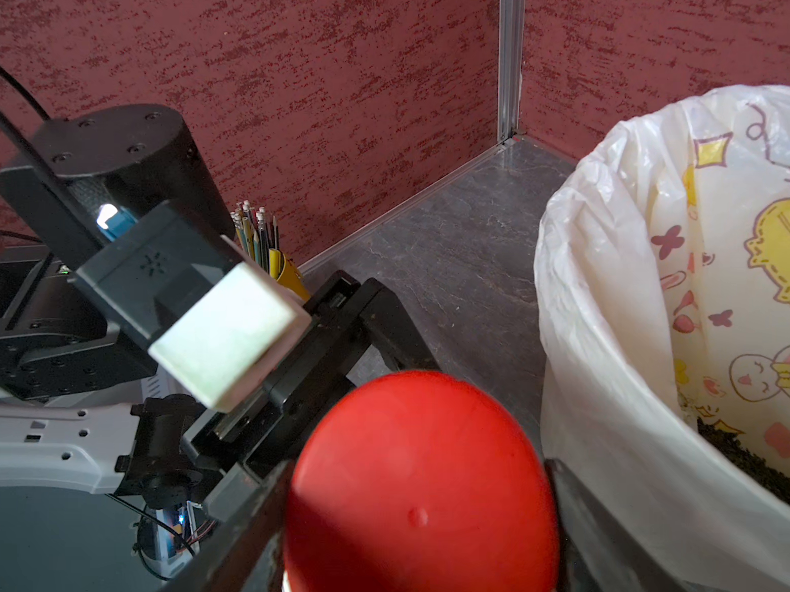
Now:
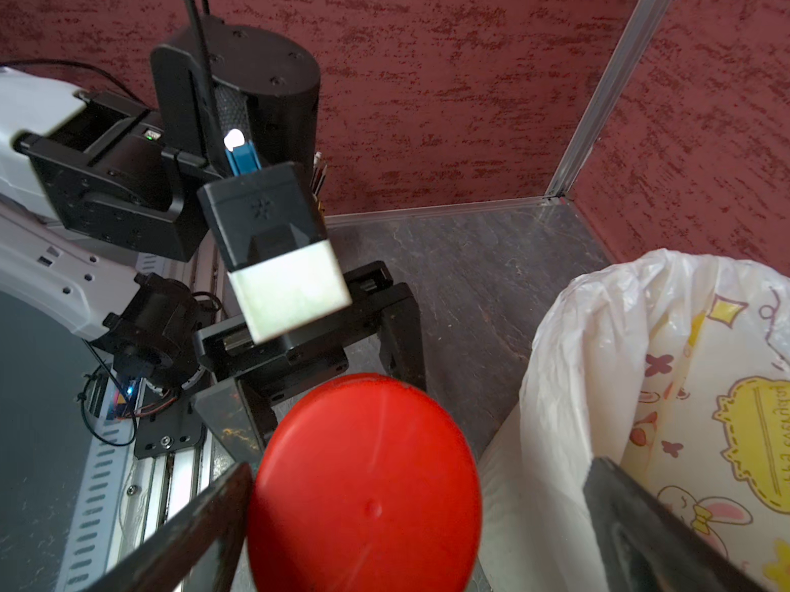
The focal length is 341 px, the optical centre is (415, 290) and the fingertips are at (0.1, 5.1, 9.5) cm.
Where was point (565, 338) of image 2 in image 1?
[554, 260]
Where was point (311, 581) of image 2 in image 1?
out of view
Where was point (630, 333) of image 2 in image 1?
[621, 222]
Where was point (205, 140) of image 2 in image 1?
[98, 240]
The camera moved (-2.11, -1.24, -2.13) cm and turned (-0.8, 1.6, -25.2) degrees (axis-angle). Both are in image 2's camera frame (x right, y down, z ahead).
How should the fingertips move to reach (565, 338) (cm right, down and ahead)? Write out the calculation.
In image 1: (554, 260)
Lens distortion: small, but non-square pixels can throw off triangulation
Depth by eye ≈ 19.9 cm
Right of the camera = (x - centre x) · depth / focal length = (565 - 415) · 19.9 / 341 = 8.8 cm
Down from the camera = (y - centre y) · depth / focal length = (338 - 290) · 19.9 / 341 = 2.8 cm
From the fingertips = (right, down, depth) - fingertips = (8.8, 2.8, 19.9) - (0.1, 5.1, 9.5) = (8.7, -2.3, 10.4) cm
Would the fingertips close on that exact spot? no
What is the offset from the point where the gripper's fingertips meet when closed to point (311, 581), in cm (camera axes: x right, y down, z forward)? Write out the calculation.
In image 1: out of view, so can't triangulate
Depth by eye ≈ 8.2 cm
Right of the camera ≈ -2.5 cm
Down from the camera ≈ 6.5 cm
From the fingertips = (right, down, depth) - fingertips = (-2.5, 6.5, 8.2) - (0.1, 5.1, 9.5) = (-2.6, 1.4, -1.3) cm
Would the fingertips close on that exact spot? maybe
